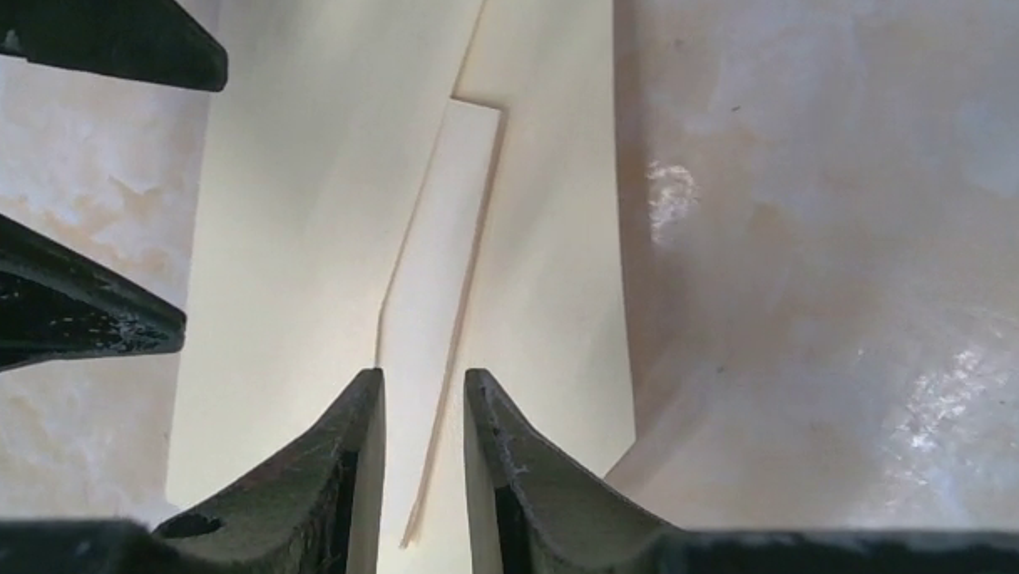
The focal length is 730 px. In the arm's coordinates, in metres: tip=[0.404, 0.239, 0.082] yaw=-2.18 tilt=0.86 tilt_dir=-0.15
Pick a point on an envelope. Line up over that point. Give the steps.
Envelope: at (405, 240)
Spot straight below the gripper: (529, 331)
Gap right in the image ≈ -0.039 m
Gap up in the image ≈ 0.025 m
Image right, in the arm's axes = (cos(yaw), sin(yaw)) = (cos(-2.18), sin(-2.18)) = (-0.572, -0.820)
Image up, in the arm's axes = (-sin(yaw), cos(yaw)) = (0.820, -0.572)
Move = gap right * image right + gap up * image up = -0.039 * (-0.572, -0.820) + 0.025 * (0.820, -0.572) = (0.043, 0.018) m
New position = tip + move = (0.404, 0.239) + (0.043, 0.018) = (0.447, 0.257) m
Length of the move = sqrt(0.043^2 + 0.018^2) = 0.047 m
Already lined up (within 0.02 m)? 0.047 >= 0.02, so no
